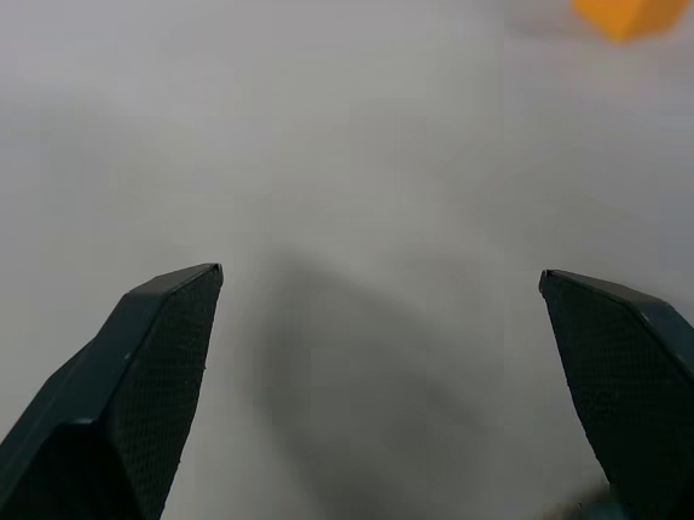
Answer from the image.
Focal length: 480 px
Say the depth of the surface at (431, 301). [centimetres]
11.3 centimetres
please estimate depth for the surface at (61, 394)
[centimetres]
5.9 centimetres
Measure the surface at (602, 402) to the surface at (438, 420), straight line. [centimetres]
3.0 centimetres
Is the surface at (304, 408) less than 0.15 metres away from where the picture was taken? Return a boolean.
True
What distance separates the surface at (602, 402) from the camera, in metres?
0.077 metres
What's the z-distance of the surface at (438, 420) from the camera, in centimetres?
9.4 centimetres
